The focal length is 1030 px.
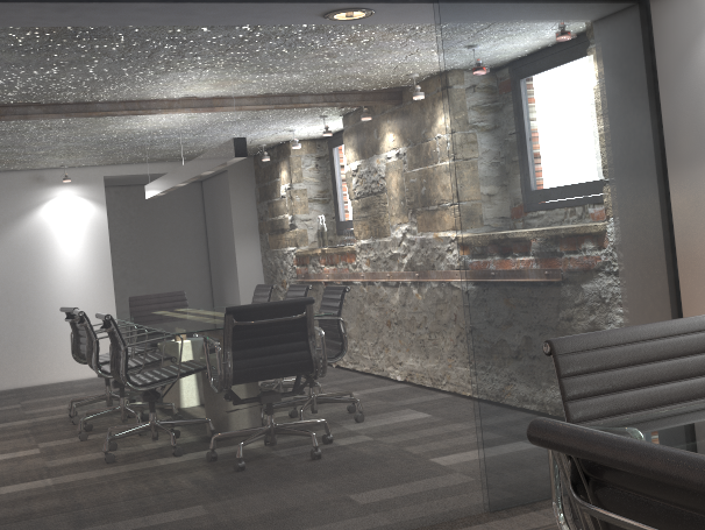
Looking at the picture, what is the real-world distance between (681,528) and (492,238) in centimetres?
287

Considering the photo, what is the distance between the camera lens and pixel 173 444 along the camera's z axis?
144 inches

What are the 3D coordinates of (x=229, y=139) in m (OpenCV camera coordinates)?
(-0.44, -0.45, 3.72)

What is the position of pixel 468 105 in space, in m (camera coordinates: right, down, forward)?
(0.46, -0.63, 4.02)

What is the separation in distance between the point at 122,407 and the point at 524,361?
5.05ft

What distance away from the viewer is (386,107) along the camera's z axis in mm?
3931

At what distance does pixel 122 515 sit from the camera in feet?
11.8

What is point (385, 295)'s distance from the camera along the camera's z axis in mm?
3918

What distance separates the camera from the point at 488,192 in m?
4.04

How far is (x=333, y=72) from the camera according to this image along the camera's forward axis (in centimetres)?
386

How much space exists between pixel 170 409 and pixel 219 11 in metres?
1.42

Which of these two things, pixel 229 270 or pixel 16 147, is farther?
pixel 229 270

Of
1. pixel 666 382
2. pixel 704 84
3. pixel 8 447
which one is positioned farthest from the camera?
pixel 704 84

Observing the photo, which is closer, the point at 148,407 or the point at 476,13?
the point at 148,407

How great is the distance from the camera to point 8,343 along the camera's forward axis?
11.4 ft

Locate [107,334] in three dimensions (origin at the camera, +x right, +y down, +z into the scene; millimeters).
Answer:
(-822, 233, 3577)

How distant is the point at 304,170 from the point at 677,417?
2.15 meters

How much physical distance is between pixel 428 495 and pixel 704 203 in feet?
5.29

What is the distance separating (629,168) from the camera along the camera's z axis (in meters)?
4.27

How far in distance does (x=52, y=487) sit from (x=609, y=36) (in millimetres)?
2758

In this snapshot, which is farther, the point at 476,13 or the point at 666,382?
the point at 476,13

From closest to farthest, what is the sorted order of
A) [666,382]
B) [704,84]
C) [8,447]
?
[666,382] < [8,447] < [704,84]

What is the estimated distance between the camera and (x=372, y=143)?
3908 mm
